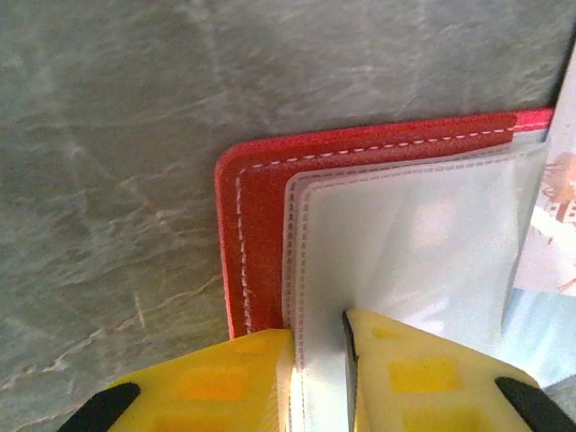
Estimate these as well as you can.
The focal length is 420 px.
Which ways, and how much each, should the gripper shift so its fingertips land on the sleeve seen at column 400, row 239 (inches)? Positive means right and up and forward.

0.7, 0.9, 0.1

Is the wallet seen at column 253, row 196 within a radius of 1 in around the gripper fingertips?

no

